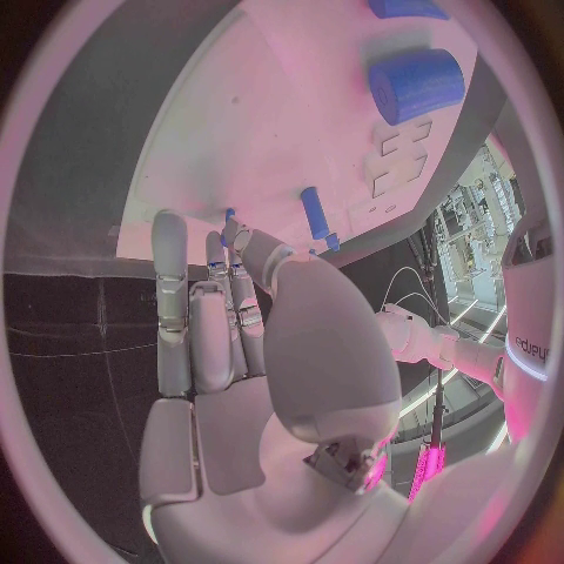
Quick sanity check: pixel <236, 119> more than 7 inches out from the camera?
no

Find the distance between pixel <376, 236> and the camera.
16.6 inches

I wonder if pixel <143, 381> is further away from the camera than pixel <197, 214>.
yes

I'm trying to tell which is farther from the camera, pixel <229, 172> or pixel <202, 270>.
pixel <202, 270>

